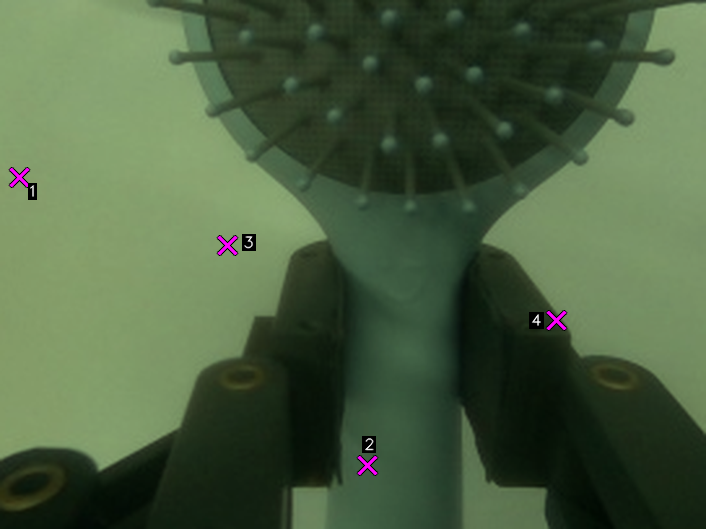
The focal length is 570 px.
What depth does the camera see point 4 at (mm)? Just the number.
77
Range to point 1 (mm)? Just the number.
262
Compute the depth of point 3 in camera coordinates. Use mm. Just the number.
229
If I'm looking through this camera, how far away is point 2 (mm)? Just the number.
92
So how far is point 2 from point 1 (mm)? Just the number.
244
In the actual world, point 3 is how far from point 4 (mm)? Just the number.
172
